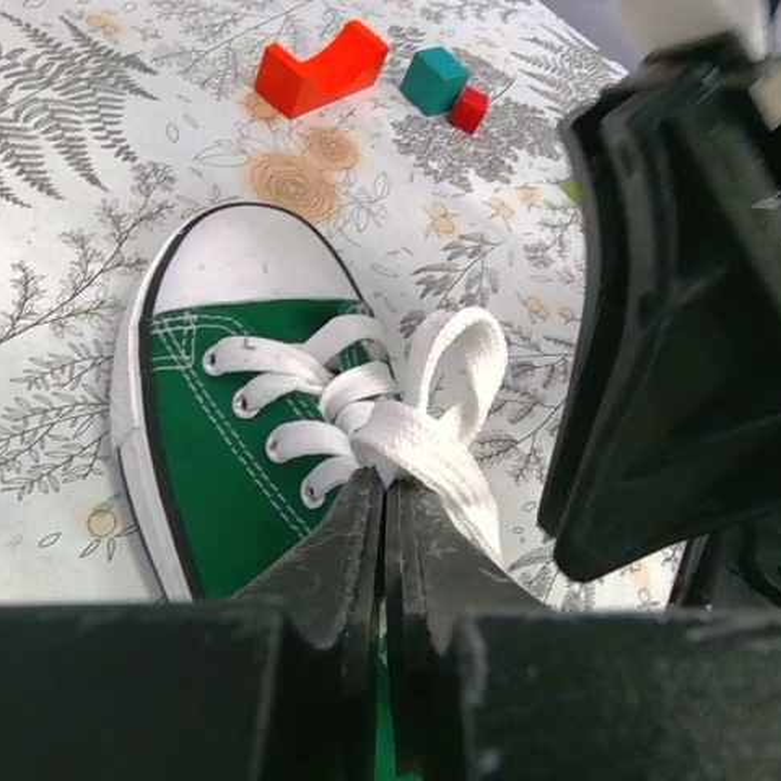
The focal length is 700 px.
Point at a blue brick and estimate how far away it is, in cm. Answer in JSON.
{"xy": [436, 77], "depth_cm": 39.0}
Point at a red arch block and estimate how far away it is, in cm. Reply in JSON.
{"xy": [296, 85], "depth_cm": 33.7}
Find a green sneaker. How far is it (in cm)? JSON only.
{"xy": [259, 410], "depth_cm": 19.9}
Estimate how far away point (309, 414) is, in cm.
19.4
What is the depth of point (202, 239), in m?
0.232
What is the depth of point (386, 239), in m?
0.329
